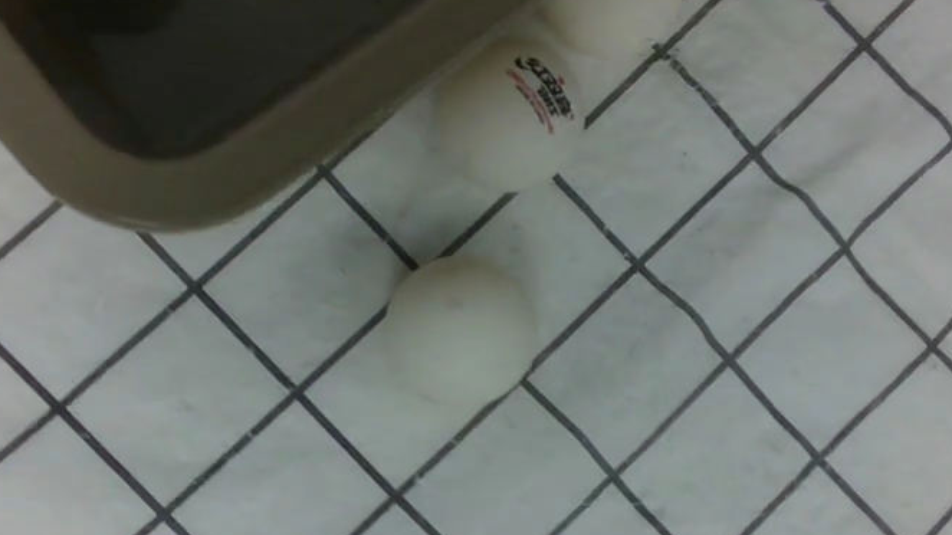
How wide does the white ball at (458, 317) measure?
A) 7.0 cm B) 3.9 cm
B
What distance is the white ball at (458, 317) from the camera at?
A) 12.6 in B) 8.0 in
A
